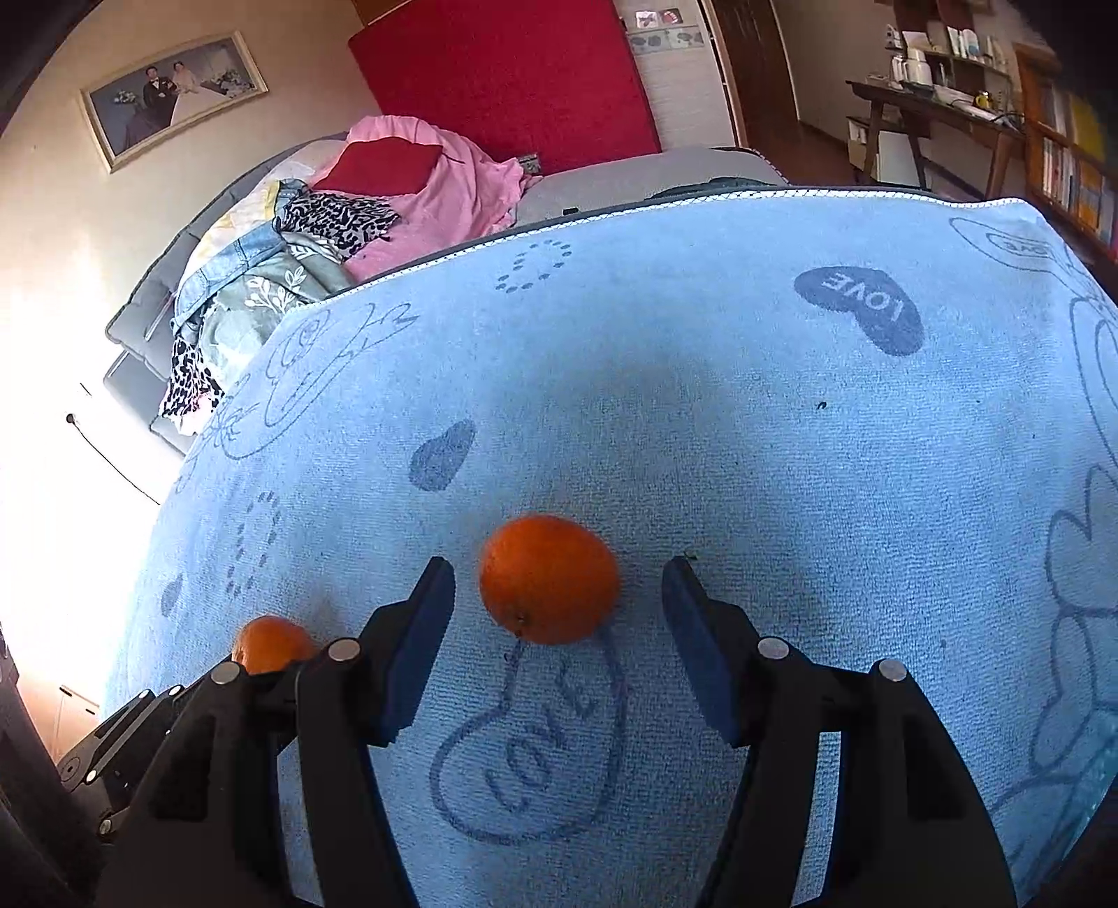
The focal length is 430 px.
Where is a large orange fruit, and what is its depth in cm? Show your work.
Pixel: (549, 581)
Endpoints: (479, 579), (619, 579)
Apparent size = 619 - 479 = 140 px
Real size ~ 3.7 cm
Distance from the camera = focal length * real size / apparent size = 430 * 3.7 / 140 = 11.4 cm
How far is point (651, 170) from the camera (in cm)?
141.7
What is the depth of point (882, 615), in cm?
9.2
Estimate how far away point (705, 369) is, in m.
0.17
